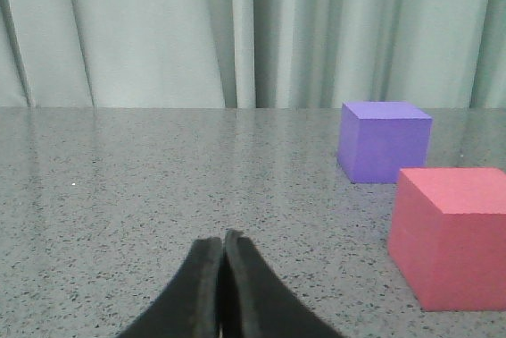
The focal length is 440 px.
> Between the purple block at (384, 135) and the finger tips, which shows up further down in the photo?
the finger tips
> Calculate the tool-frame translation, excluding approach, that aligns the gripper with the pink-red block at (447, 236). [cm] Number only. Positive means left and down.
(-11.5, 3.9)
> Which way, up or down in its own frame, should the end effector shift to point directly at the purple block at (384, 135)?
down
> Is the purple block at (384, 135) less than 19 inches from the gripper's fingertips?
yes
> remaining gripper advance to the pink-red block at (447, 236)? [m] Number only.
0.097
